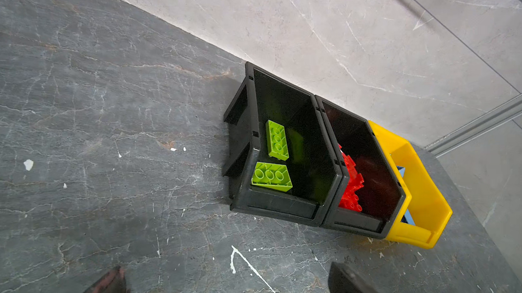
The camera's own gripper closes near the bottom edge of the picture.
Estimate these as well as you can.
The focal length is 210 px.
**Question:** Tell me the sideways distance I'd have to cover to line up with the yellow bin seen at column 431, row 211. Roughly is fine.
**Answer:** Right: 0.33 m.

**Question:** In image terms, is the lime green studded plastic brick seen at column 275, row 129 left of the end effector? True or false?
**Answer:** False.

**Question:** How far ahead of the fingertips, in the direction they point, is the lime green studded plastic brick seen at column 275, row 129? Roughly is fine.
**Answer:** 0.27 m.

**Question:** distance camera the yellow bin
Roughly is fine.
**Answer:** 0.35 m.

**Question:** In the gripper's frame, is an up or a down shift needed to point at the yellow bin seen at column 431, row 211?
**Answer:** Down.

